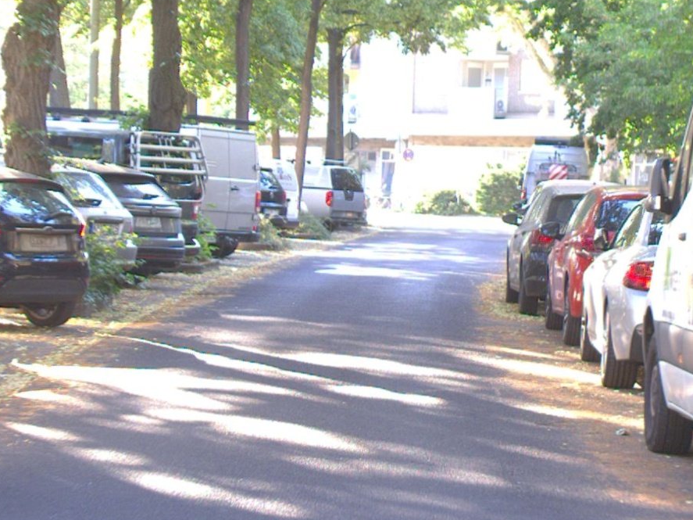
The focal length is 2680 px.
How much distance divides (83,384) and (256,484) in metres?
5.70

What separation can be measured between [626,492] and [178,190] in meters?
20.6

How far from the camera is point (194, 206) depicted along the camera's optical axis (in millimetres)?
33354

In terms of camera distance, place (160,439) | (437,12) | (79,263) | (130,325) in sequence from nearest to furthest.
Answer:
(160,439) < (79,263) < (130,325) < (437,12)

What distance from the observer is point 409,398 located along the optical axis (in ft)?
59.1

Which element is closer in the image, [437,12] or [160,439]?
[160,439]

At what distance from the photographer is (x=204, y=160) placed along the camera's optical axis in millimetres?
35924

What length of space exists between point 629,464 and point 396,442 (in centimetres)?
138

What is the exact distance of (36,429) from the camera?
15.3m

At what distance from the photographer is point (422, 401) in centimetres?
1784

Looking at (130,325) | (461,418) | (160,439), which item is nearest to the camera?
(160,439)

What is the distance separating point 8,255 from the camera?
23.3 metres

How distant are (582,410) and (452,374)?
9.26 feet

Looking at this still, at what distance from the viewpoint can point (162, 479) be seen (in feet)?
42.6

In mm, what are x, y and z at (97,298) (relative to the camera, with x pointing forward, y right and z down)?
(24004, -2237, 343)

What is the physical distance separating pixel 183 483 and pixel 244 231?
29.1 m

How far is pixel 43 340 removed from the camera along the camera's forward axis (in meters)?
22.5

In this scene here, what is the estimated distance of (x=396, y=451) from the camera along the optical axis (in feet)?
48.8

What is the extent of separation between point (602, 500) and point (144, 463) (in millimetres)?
2431

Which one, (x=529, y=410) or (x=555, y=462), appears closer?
(x=555, y=462)

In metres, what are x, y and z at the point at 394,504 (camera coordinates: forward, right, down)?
(12.18, 0.22, 1.10)

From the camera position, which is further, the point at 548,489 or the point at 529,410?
the point at 529,410

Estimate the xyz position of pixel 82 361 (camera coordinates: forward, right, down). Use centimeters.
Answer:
(2065, -204, 78)
